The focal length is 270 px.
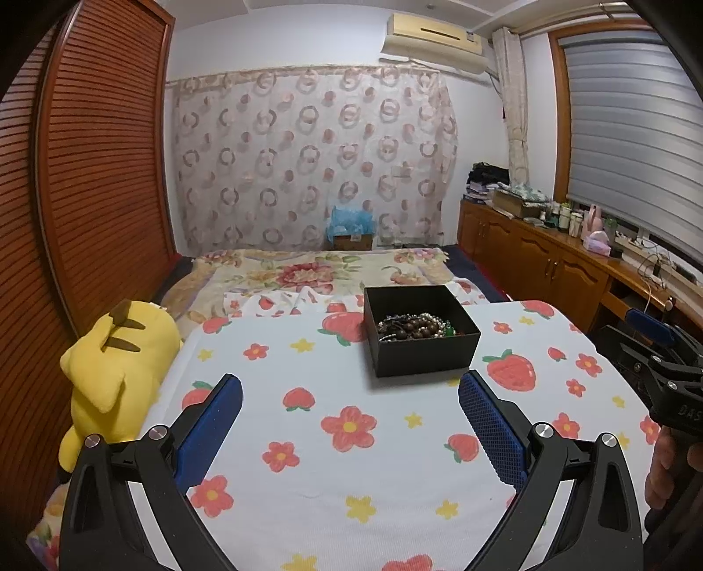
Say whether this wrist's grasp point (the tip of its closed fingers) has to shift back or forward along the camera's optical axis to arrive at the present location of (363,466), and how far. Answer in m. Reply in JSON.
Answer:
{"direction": "forward", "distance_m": 0.085}

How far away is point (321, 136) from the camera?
1.79 m

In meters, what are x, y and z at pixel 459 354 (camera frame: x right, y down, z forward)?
(0.134, 0.069, 0.310)

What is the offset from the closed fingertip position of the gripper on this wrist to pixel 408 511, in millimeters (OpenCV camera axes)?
(49, 145, 42)

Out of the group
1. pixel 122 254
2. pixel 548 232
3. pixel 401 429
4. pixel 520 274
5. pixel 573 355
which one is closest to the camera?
pixel 401 429

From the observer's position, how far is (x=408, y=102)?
170.1 centimetres

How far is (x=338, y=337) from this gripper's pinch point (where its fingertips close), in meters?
0.26

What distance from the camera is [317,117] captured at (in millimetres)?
1708

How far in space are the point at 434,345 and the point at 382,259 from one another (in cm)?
114.2

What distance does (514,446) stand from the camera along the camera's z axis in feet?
0.20

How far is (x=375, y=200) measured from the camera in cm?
209.8

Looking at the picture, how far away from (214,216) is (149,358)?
1.80 meters

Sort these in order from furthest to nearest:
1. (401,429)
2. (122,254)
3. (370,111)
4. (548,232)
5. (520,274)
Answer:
(370,111)
(520,274)
(548,232)
(122,254)
(401,429)

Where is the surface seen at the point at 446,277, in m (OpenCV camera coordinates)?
(0.461, -0.101, 1.250)

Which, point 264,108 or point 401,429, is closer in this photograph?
point 401,429

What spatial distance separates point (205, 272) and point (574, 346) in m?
1.33

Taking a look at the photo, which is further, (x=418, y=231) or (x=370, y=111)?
(x=418, y=231)

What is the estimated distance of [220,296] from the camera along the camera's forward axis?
0.97m

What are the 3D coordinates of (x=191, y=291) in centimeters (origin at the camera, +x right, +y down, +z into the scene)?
(-64.1, -2.8, 95.0)

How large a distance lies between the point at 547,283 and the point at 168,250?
2048mm

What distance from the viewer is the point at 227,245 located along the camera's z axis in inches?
81.75

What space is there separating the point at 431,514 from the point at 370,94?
231.1 cm

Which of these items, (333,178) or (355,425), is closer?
(355,425)

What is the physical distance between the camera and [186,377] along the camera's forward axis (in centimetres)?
30.1

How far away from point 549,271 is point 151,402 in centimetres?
182.0

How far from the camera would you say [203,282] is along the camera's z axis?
41.00 inches

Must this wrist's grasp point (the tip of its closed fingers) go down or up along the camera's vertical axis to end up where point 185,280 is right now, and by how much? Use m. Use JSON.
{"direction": "up", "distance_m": 0.116}
